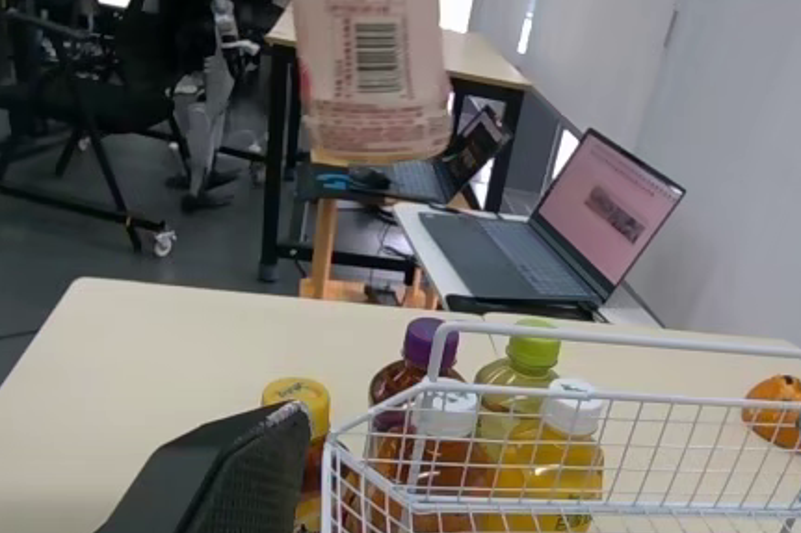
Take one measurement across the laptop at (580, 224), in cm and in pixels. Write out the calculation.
Physical size ≈ 36.7 cm
Opposite edges: (465, 283), (669, 180)
Size in the image = sqrt((669 - 465)^2 + (283 - 180)^2) = 229 px
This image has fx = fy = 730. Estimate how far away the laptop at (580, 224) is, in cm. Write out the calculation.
Distance = focal length * physical size / size in the image = 730 * 36.7 / 229 = 117.0 cm
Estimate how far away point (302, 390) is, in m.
0.32
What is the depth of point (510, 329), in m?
0.30
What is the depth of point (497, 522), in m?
0.37
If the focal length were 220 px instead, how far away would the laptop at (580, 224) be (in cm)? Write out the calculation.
Distance = focal length * physical size / size in the image = 220 * 36.7 / 229 = 35.3 cm
